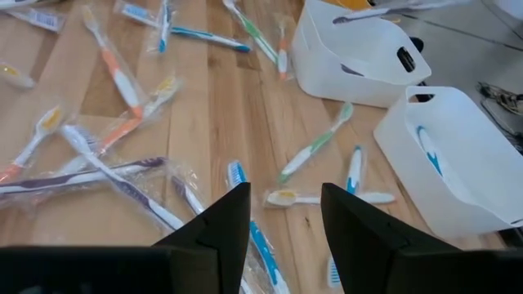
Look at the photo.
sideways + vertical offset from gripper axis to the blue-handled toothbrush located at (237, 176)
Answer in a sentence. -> To line the gripper up with the blue-handled toothbrush located at (237, 176) in its own frame, it should move 3.6 centimeters to the left and 6.6 centimeters down.
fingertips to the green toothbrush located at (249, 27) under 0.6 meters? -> yes
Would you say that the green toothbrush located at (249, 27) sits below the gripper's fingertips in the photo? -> No.
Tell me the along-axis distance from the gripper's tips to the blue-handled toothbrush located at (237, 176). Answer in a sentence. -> Moving straight along its axis, the tool tip reaches the level of the blue-handled toothbrush located at (237, 176) after 14.8 centimeters.
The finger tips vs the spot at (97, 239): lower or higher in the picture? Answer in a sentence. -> The finger tips are higher in the picture.
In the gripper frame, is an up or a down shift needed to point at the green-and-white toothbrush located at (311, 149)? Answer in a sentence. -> In gripper coordinates, pointing straight at the green-and-white toothbrush located at (311, 149) requires the gripper to move down.
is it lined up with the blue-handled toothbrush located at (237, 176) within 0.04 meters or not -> no
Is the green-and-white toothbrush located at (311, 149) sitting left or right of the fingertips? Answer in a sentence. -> Aligning the TCP with the green-and-white toothbrush located at (311, 149) requires a shift to the right.
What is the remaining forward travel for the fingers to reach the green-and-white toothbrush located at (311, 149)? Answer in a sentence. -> In the gripper's forward direction, the gap from the tips to the green-and-white toothbrush located at (311, 149) measures 21.3 centimeters.
